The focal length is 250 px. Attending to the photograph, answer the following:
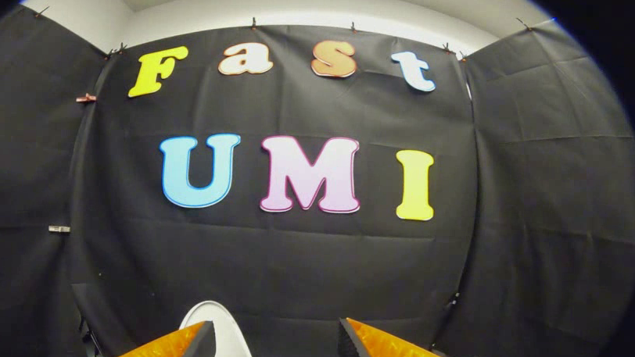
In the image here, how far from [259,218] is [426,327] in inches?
37.06

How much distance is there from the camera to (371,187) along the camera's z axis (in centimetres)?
93.7

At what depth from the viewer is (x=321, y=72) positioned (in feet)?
3.29

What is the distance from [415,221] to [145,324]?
4.339ft

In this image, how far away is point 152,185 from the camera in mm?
856

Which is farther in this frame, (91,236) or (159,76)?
(159,76)

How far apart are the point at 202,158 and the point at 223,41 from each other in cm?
70.8

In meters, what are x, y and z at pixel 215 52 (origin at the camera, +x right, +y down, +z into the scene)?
(-0.441, -0.711, 0.979)

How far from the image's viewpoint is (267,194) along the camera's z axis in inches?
35.34

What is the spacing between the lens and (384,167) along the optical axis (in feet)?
3.13

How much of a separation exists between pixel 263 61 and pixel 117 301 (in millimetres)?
1452

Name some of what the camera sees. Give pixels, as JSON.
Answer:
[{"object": "toilet lid", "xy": [231, 351]}]

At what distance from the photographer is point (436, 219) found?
0.94 meters

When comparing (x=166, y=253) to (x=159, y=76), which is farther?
(x=159, y=76)

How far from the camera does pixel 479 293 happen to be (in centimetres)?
81.7

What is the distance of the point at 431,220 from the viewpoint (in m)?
0.94

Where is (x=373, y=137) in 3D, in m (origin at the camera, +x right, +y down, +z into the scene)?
(0.222, -0.187, 0.970)
